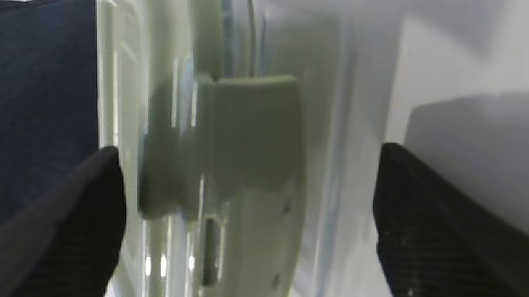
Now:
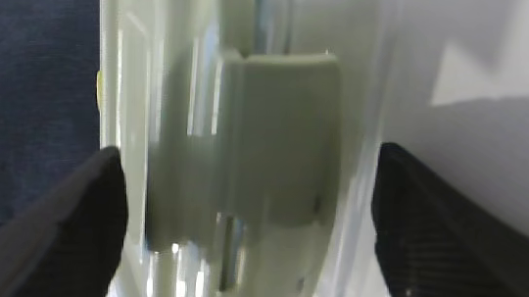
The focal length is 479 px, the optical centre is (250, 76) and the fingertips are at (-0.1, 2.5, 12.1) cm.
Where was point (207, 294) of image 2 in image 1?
[192, 288]
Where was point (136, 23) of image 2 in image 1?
[128, 50]
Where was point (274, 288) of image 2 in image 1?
[253, 284]
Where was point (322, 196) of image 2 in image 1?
[291, 199]
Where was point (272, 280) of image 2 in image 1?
[251, 276]
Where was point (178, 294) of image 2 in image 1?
[168, 287]
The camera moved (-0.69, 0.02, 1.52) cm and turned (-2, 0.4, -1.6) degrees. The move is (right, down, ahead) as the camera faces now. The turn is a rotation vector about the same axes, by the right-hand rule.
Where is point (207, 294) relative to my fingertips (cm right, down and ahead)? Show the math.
Match in image 1: (192, 288)
Lens distortion: small
Without the rotation = (192, 288) rotated by (2, -0.4, 1.6) degrees = (184, 267)
Disparity in y = 267 - 294 = -27 px
Pixels from centre = 267 - 76 = 191 px
Depth = (focal length * move down - pixels from centre * move ahead) / disparity = (479 * 0.02 - 191 * 1.52) / (-27) = (9.58 - 290.32) / (-27) = -280.74 / (-27) = 10.4 cm
Right of the camera = (x - centre x) * depth / focal length = (207 - 250) * 10.4 / 479 = -0.9 cm
Down from the camera = (y - centre y) * depth / focal length = (294 - 76) * 10.4 / 479 = 4.7 cm
From the fingertips = (right, down, depth) - fingertips = (-0.9, 4.7, 10.4) - (-0.1, 2.5, 12.1) = (-0.8, 2.2, -1.7) cm
If I closed now, would that point be between the fingertips? maybe
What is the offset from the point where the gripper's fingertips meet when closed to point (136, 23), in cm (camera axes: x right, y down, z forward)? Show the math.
Match in image 1: (128, 50)
Lens distortion: small
Without the rotation = (128, 50) rotated by (2, -0.4, 1.6) degrees = (125, 30)
Disparity in x = 125 - 136 = -11 px
Pixels from centre = 125 - 250 = -125 px
Depth = (focal length * move right - pixels from centre * move ahead) / disparity = (479 * (-0.69) - (-125) * 1.52) / (-11) = (-330.51 - (-190)) / (-11) = -140.51 / (-11) = 12.8 cm
Right of the camera = (x - centre x) * depth / focal length = (136 - 250) * 12.8 / 479 = -3.0 cm
Down from the camera = (y - centre y) * depth / focal length = (23 - 76) * 12.8 / 479 = -1.4 cm
From the fingertips = (right, down, depth) - fingertips = (-3.0, -1.4, 12.8) - (-0.1, 2.5, 12.1) = (-2.9, -3.9, 0.7) cm
If I closed now, would that point be between the fingertips? no
